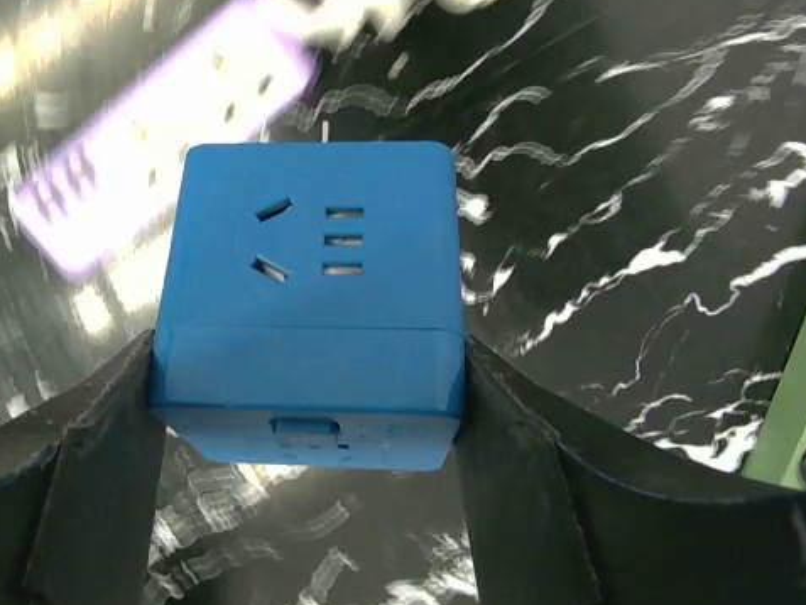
Could a parallel gripper set to 12 centimetres close around the blue socket block? Answer yes or no.
Yes.

Say which is nearer to the lens: the purple power strip or the blue socket block.
The blue socket block.

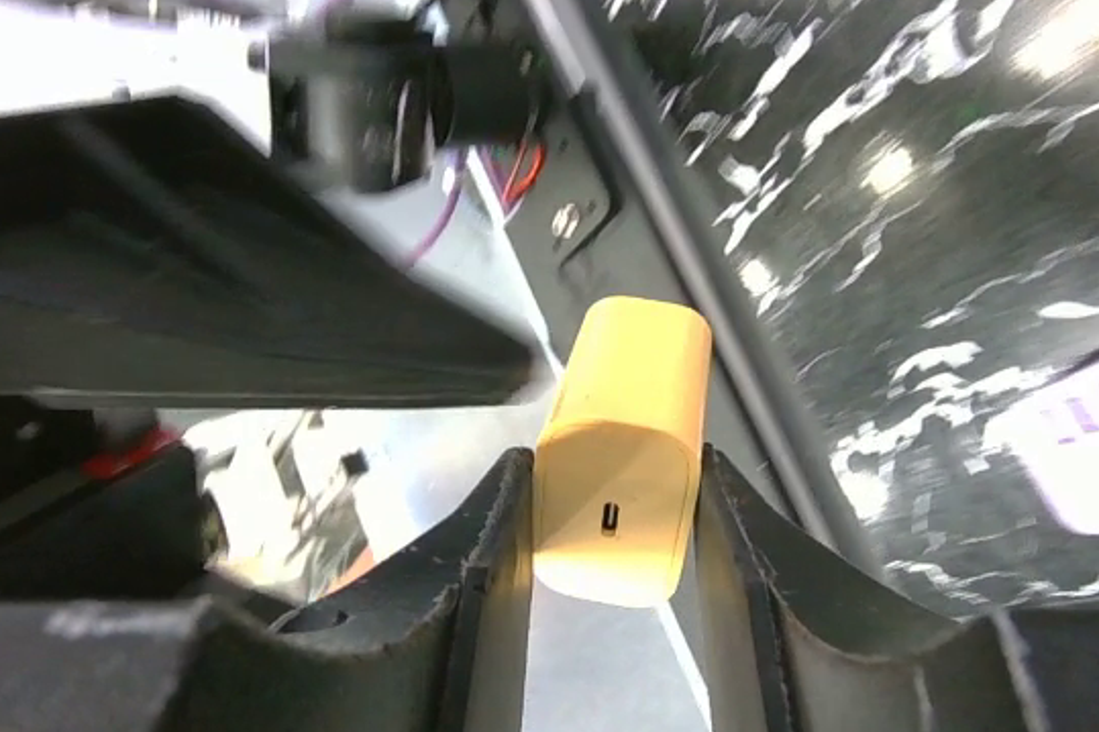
Could a parallel gripper set to 5 centimetres close around the yellow plug? Answer yes or no.
Yes.

